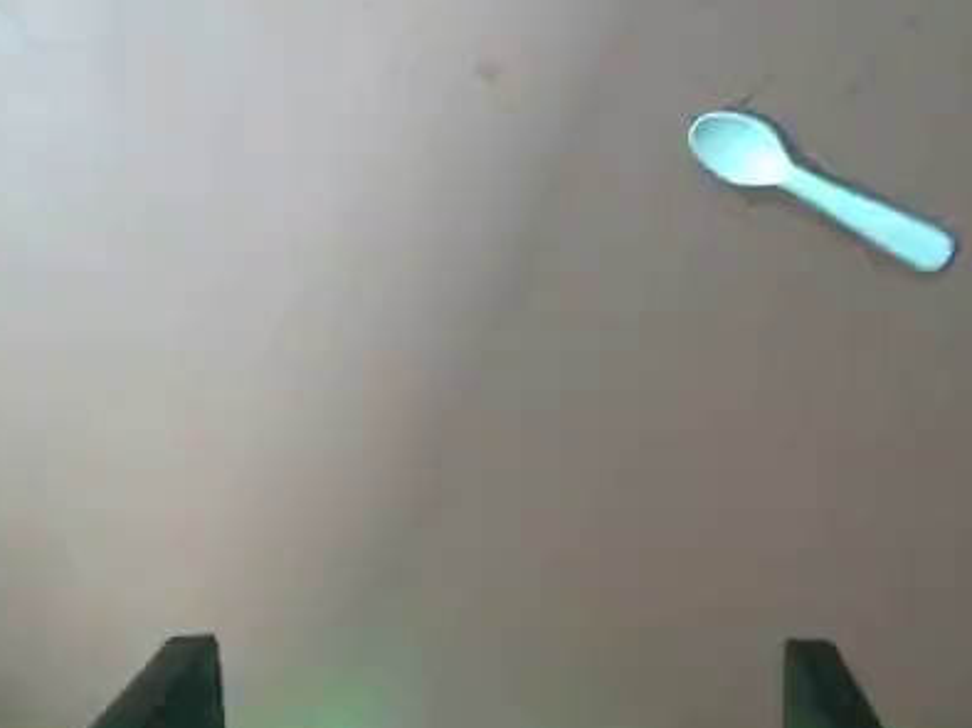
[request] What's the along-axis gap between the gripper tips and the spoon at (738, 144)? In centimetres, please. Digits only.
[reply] 35.9
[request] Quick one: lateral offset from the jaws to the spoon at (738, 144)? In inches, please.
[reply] right 3.9
